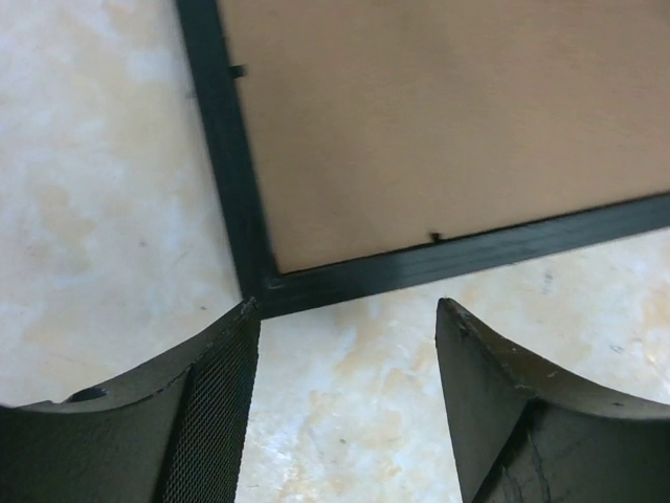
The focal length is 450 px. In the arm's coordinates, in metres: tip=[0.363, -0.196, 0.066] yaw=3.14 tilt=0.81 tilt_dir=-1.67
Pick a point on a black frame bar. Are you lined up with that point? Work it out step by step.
Black frame bar: at (309, 288)
Spot straight below the gripper: (338, 291)
Error right in the picture ≈ -0.012 m
Error up in the picture ≈ 0.001 m
Picture right, in the arm's axes = (cos(yaw), sin(yaw)) = (cos(3.14), sin(3.14)) = (-1.000, 0.002)
Picture up, in the arm's axes = (-sin(yaw), cos(yaw)) = (-0.002, -1.000)
Move = error right * picture right + error up * picture up = -0.012 * (-1.000, 0.002) + 0.001 * (-0.002, -1.000) = (0.012, -0.001) m
Goal = tip + move = (0.363, -0.196) + (0.012, -0.001) = (0.375, -0.197) m
Distance to move = sqrt(0.012^2 + (-0.001)^2) = 0.012 m
Lined up (within 0.02 m)? 0.012 < 0.02, so yes
